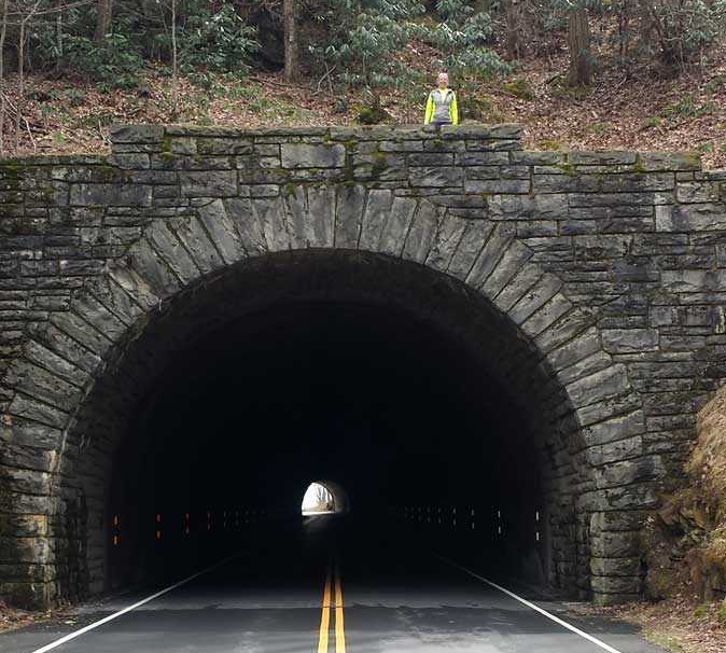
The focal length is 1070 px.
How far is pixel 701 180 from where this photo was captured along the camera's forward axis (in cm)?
1738

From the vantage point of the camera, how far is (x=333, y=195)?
56.1 feet

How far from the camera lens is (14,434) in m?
16.5

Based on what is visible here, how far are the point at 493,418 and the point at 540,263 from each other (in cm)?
689

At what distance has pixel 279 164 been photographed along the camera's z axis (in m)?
17.2

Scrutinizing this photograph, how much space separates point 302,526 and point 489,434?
97.8 ft

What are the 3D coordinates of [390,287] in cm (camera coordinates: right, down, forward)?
(50, -71, 1934)

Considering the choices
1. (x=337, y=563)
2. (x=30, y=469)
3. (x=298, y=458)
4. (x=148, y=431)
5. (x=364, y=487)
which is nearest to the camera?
(x=30, y=469)

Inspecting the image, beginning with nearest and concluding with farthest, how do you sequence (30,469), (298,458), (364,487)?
(30,469) < (298,458) < (364,487)

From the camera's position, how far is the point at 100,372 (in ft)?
55.5

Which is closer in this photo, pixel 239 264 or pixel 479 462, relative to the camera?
pixel 239 264

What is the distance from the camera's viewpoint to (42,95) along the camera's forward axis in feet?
114

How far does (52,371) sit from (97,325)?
0.98 meters

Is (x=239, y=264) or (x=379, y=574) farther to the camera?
(x=379, y=574)

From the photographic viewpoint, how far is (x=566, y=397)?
16964 mm

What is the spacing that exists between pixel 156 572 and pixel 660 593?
12.7 metres

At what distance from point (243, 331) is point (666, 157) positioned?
9.51m

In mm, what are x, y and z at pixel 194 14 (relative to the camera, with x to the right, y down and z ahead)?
(-6003, -11106, 38470)

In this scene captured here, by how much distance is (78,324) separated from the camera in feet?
54.8

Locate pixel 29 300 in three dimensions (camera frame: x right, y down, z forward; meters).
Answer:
(-5.20, -0.41, 16.80)

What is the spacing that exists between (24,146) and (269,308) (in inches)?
499

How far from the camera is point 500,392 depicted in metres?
21.0

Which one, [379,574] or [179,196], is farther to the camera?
[379,574]
